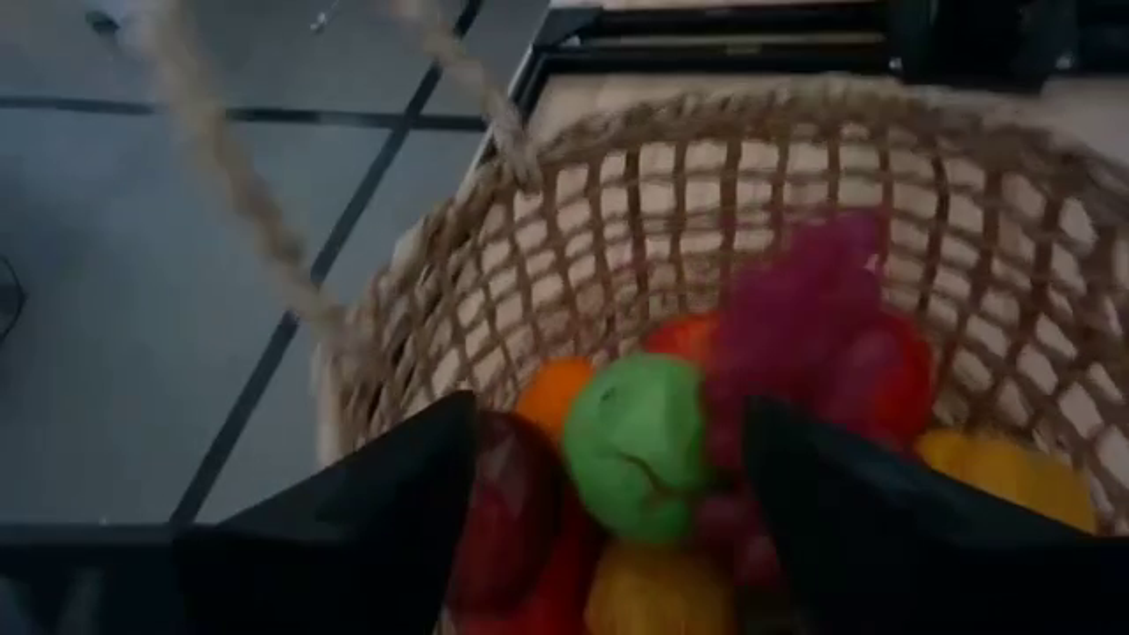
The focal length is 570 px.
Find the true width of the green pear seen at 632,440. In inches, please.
around 2.2in
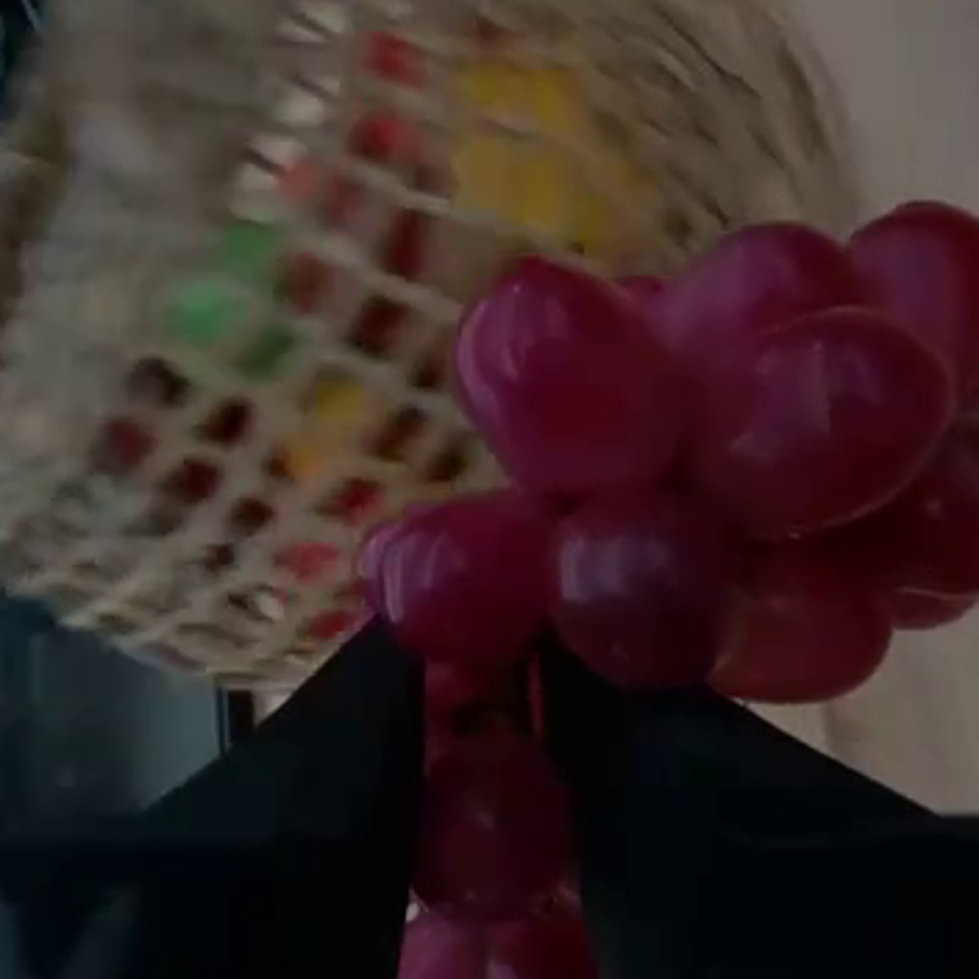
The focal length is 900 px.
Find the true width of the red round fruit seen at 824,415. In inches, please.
around 0.9in
